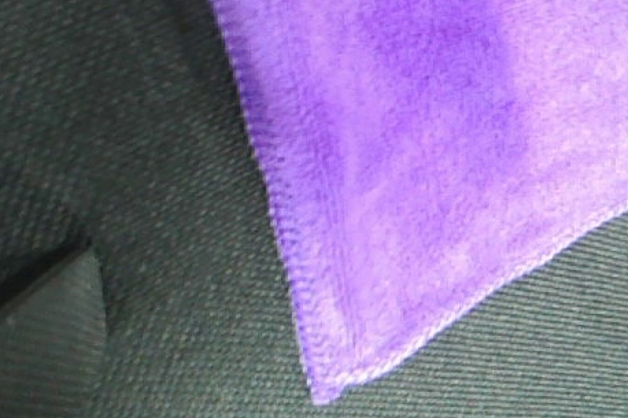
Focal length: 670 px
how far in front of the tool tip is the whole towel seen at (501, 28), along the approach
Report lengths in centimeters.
3.8
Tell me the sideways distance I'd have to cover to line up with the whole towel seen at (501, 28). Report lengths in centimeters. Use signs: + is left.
-2.8
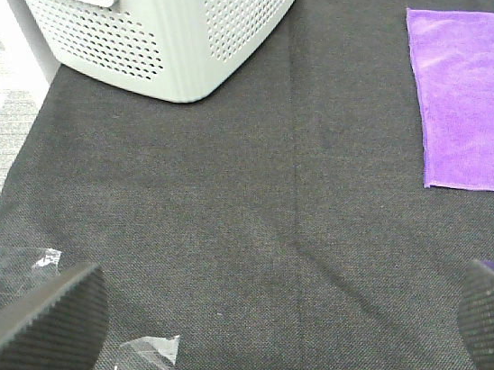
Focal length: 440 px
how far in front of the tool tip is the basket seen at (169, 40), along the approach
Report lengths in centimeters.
35.6
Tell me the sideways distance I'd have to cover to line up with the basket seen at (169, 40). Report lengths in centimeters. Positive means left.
+10.7
